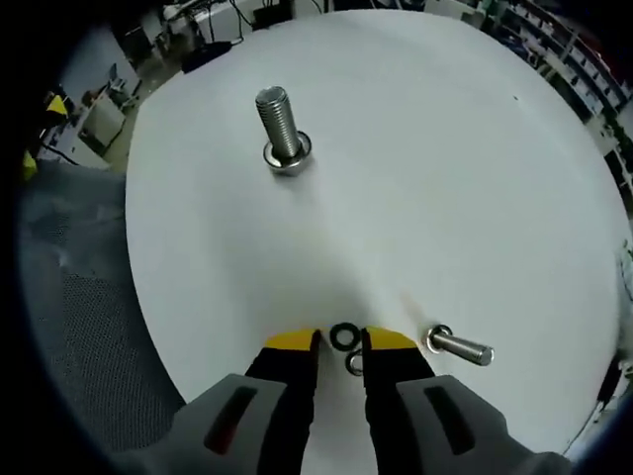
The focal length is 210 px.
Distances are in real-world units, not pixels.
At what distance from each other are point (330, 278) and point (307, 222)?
0.042 metres

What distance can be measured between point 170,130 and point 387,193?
283mm

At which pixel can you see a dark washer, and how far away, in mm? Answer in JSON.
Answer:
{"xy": [343, 335], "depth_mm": 123}

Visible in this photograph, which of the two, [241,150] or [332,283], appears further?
[241,150]

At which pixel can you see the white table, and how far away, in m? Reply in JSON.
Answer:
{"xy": [445, 178], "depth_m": 0.151}

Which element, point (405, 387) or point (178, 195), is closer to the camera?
point (405, 387)

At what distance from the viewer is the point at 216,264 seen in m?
0.138

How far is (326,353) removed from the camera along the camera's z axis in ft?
0.394

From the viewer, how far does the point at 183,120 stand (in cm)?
19.2

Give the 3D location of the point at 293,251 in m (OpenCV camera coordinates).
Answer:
(-0.026, 0.009, 0.139)

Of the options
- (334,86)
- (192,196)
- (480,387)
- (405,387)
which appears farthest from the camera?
(334,86)

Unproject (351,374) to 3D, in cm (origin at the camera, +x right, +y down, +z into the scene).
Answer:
(1.2, 8.9, 11.5)

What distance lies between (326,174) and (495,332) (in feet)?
0.602

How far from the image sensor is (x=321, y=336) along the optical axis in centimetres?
12.3

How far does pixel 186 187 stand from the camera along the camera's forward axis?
6.27 inches

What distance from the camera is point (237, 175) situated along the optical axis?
15.8 cm

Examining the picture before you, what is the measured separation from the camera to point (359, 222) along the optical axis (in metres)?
0.143

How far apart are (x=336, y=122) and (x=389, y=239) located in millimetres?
116

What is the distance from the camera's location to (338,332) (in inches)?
4.87
